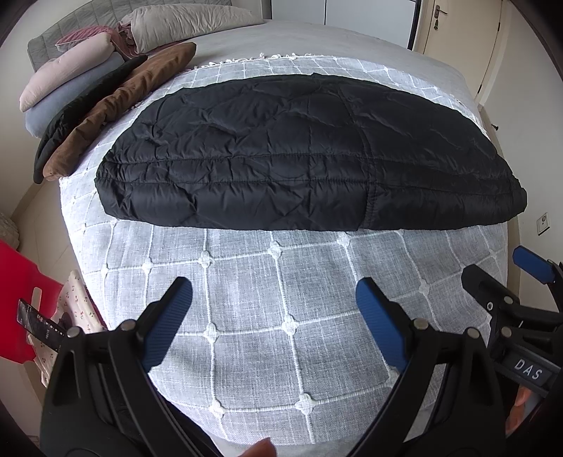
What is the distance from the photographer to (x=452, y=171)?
17.8 centimetres

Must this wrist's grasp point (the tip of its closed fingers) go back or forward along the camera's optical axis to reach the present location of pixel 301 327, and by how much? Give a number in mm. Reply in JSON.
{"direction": "forward", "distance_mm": 48}

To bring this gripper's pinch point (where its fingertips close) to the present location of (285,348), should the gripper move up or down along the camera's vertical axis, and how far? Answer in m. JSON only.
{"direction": "down", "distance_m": 0.072}

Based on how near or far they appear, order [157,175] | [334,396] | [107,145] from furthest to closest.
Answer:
1. [107,145]
2. [157,175]
3. [334,396]

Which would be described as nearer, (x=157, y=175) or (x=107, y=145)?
(x=157, y=175)

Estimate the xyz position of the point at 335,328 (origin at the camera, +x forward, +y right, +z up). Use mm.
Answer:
(175, 55, -93)

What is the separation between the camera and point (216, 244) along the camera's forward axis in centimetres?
22.3

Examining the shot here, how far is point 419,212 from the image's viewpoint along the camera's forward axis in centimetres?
18.5

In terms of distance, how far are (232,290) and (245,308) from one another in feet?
0.071

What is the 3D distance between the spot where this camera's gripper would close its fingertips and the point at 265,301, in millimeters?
72

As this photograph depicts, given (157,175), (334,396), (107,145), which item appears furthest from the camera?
(107,145)

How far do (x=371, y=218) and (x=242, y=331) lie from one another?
0.159 metres

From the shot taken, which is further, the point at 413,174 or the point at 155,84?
the point at 155,84

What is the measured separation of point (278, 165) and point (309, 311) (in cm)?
13.4

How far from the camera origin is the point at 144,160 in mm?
200

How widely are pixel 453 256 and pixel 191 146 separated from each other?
32.5 centimetres

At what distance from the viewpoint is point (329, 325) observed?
0.177 meters

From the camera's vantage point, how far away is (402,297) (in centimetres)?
18.3

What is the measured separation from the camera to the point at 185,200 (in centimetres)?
19.1

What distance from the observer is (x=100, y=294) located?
0.190 meters

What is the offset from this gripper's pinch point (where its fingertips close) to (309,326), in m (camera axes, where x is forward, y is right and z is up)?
(0.048, 0.032, -0.055)

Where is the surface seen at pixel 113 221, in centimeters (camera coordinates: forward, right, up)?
(24.1, -22.3, 0.6)

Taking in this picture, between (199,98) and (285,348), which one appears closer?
(285,348)

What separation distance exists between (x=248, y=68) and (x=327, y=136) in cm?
46.5

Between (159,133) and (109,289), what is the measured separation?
0.641 feet

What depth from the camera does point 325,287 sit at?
0.196 meters

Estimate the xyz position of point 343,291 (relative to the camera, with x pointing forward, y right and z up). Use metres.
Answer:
(0.193, 0.066, -0.062)
